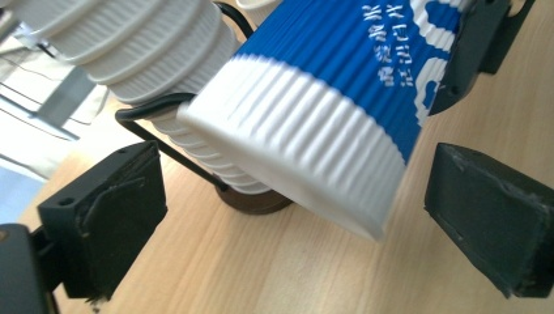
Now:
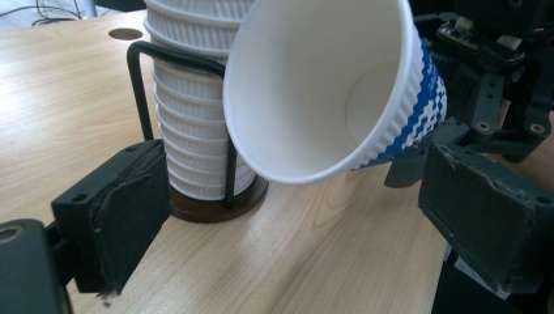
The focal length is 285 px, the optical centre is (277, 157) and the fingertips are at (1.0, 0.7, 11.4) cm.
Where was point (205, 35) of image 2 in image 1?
[159, 72]
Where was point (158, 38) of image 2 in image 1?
[131, 102]
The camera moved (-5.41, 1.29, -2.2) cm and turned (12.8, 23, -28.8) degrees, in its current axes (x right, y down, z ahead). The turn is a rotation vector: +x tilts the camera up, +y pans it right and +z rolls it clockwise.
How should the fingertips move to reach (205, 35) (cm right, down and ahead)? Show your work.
Match in image 1: (159, 72)
Lens distortion: small
Without the rotation = (159, 72) rotated by (-12.8, -23, 28.8) degrees = (67, 39)
Parallax in x = 67 - 205 = -138 px
Pixels from centre = 67 - 277 = -210 px
Depth = (focal length * move right - pixels from centre * move ahead) / parallax = (285 * (-5.41) - (-210) * (-2.2)) / (-138) = (-1541.85 - 462) / (-138) = -2003.85 / (-138) = 14.5 cm
Right of the camera = (x - centre x) * depth / focal length = (205 - 277) * 14.5 / 285 = -3.7 cm
Down from the camera = (y - centre y) * depth / focal length = (35 - 157) * 14.5 / 285 = -6.2 cm
From the fingertips = (right, down, depth) - fingertips = (-3.7, -6.2, 14.5) - (1.0, 0.7, 11.4) = (-4.7, -6.9, 3.1) cm
Is that point where the fingertips would close? no
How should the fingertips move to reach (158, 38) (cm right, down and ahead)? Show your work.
Match in image 1: (131, 102)
Lens distortion: small
Without the rotation = (131, 102) rotated by (-12.8, -23, 28.8) degrees = (7, 44)
Parallax in x = 7 - 158 = -151 px
Pixels from centre = 7 - 277 = -270 px
Depth = (focal length * move right - pixels from centre * move ahead) / parallax = (285 * (-5.41) - (-270) * (-2.2)) / (-151) = (-1541.85 - 594) / (-151) = -2135.85 / (-151) = 14.1 cm
Right of the camera = (x - centre x) * depth / focal length = (158 - 277) * 14.1 / 285 = -5.9 cm
Down from the camera = (y - centre y) * depth / focal length = (38 - 157) * 14.1 / 285 = -5.9 cm
From the fingertips = (right, down, depth) - fingertips = (-5.9, -5.9, 14.1) - (1.0, 0.7, 11.4) = (-6.9, -6.6, 2.7) cm
Is that point where the fingertips would close? no
